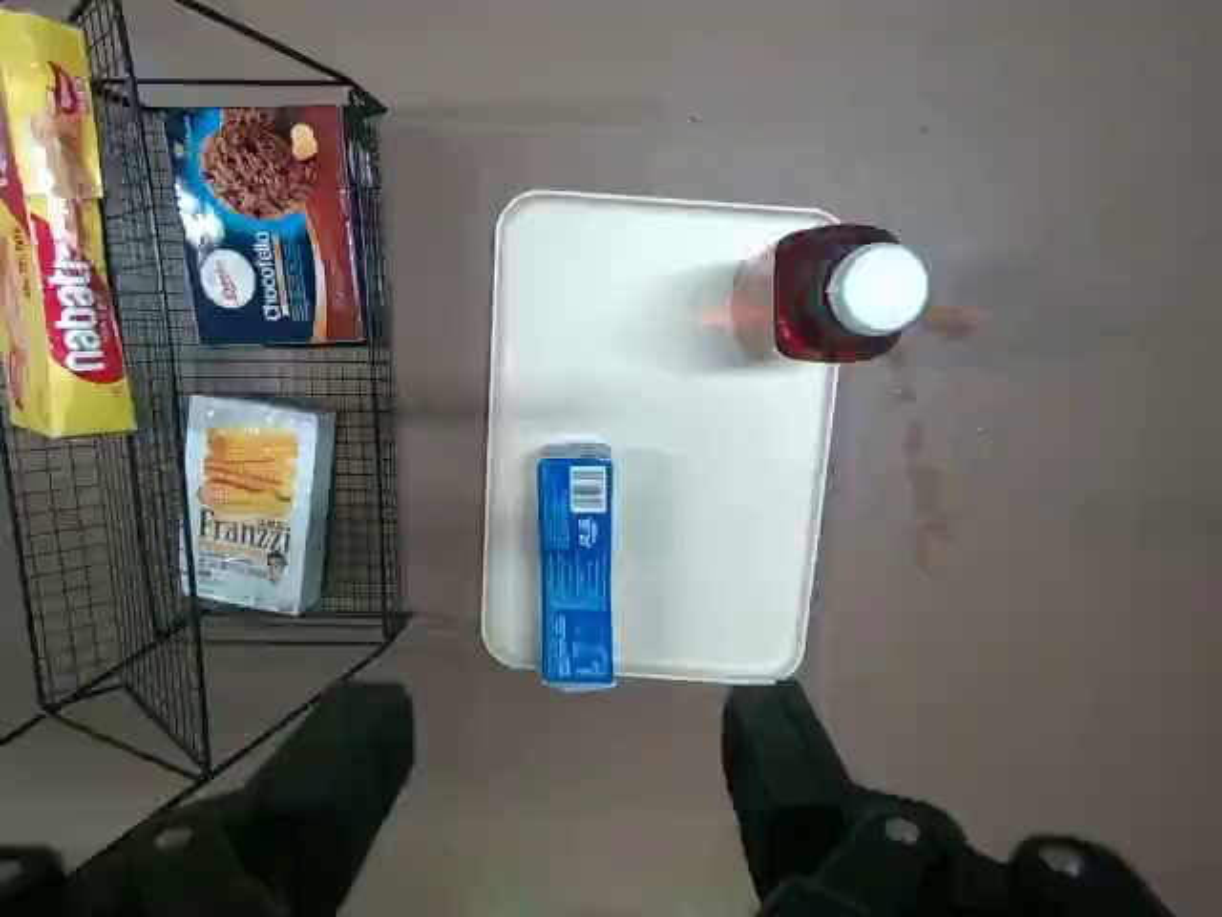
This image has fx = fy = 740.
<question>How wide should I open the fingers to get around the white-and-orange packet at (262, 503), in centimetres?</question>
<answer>Around 10 cm, I'd say.</answer>
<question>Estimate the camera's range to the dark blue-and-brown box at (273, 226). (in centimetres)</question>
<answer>It's about 50 cm away.</answer>
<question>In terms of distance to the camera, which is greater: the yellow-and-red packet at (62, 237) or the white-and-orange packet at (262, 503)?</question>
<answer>The white-and-orange packet is further.</answer>
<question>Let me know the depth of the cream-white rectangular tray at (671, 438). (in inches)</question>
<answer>Its depth is about 23 in.</answer>
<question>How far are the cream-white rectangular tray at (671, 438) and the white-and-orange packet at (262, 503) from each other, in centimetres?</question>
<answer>I'd say 31 cm.</answer>
